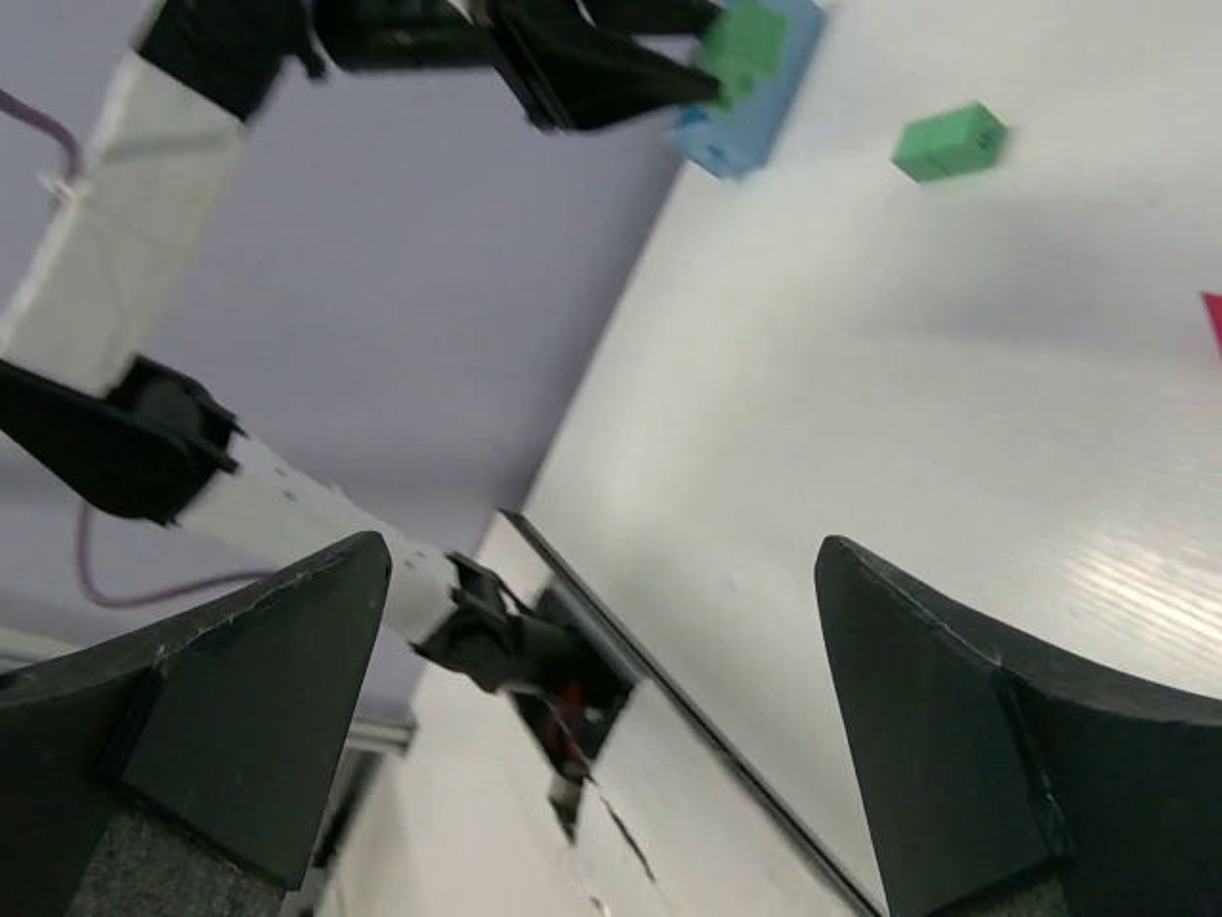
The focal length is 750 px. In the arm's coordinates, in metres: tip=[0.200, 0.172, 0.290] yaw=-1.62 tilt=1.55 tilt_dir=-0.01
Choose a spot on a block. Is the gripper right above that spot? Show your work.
Block: pixel (757, 48)
Where the gripper would land: (1209, 776)
Offset right in the image: about 0.010 m (as if seen from straight overhead; perspective puts the point's pixel left of the landing spot)
Offset up in the image: about 0.301 m
Image right, in the arm's axes = (cos(yaw), sin(yaw)) = (cos(-1.62), sin(-1.62)) = (-0.049, -0.999)
Image up, in the arm's axes = (-sin(yaw), cos(yaw)) = (0.999, -0.049)
Move = offset right * image right + offset up * image up = 0.010 * (-0.049, -0.999) + 0.301 * (0.999, -0.049) = (0.300, -0.025) m
New position = tip + move = (0.200, 0.172) + (0.300, -0.025) = (0.500, 0.147) m
Length of the move = sqrt(0.300^2 + (-0.025)^2) = 0.301 m
Lined up (within 0.02 m)? 0.301 >= 0.02, so no
